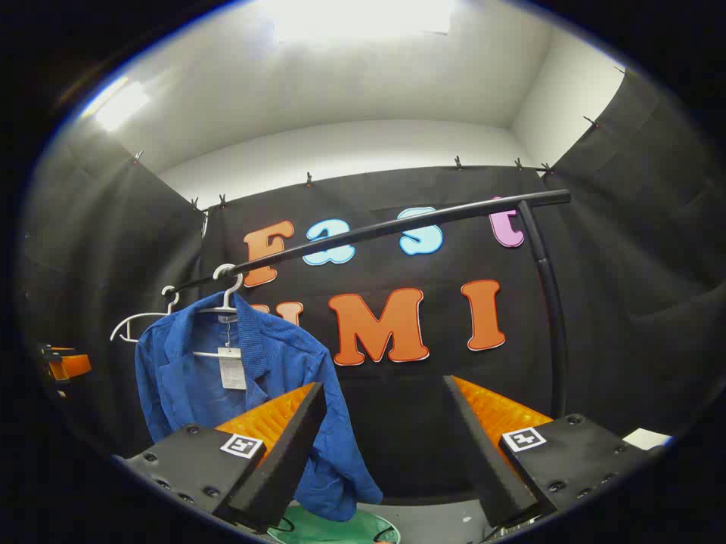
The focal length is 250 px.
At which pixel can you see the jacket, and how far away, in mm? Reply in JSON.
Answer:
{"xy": [194, 385], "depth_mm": 325}

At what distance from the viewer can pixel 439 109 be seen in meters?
2.35

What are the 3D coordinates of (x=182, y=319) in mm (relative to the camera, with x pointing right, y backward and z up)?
(-350, -363, -99)

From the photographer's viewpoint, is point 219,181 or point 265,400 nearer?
point 265,400

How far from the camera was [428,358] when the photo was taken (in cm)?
86.8

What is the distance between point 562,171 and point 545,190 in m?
0.23

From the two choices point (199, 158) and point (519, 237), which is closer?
point (519, 237)

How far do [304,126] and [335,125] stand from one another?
401 millimetres

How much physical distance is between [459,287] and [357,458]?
2.630ft

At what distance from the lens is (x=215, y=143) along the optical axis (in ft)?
7.48

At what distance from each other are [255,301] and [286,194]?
2.265 feet

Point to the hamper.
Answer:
(330, 527)

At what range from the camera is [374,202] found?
1168mm

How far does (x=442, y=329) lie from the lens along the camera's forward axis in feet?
2.94

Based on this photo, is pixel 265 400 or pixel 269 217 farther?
pixel 269 217

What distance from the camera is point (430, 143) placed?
91.96 inches

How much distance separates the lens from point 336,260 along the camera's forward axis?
1.06 metres

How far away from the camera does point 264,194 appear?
4.236 feet

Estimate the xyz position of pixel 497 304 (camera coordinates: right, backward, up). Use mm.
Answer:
(558, -886, -150)
